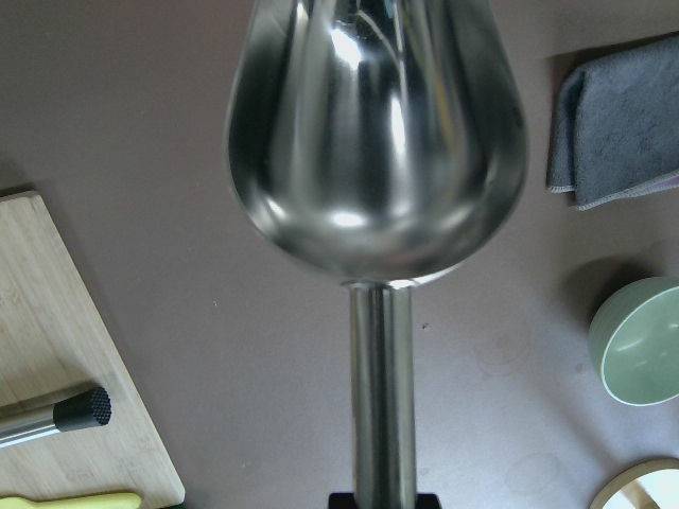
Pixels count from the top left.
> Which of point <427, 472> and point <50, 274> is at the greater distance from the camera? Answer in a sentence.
Ranking point <427, 472> and point <50, 274> by depth, the farther comes out as point <427, 472>.
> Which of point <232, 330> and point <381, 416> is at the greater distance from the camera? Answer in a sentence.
Ranking point <232, 330> and point <381, 416> by depth, the farther comes out as point <232, 330>.
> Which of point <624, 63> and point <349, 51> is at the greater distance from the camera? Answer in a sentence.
Ranking point <624, 63> and point <349, 51> by depth, the farther comes out as point <624, 63>.
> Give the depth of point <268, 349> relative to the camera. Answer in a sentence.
The depth at point <268, 349> is 44.7 centimetres.
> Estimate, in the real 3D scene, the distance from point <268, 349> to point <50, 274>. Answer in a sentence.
Going straight from point <268, 349> to point <50, 274> covers 18.6 centimetres.
